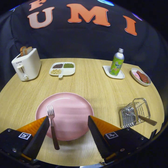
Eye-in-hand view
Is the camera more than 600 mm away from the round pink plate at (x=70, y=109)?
no
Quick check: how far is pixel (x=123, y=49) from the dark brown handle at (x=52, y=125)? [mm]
855 mm
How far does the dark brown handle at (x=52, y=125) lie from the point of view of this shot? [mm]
203 mm
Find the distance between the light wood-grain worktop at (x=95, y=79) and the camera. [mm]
420 mm
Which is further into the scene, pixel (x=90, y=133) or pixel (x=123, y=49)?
pixel (x=123, y=49)
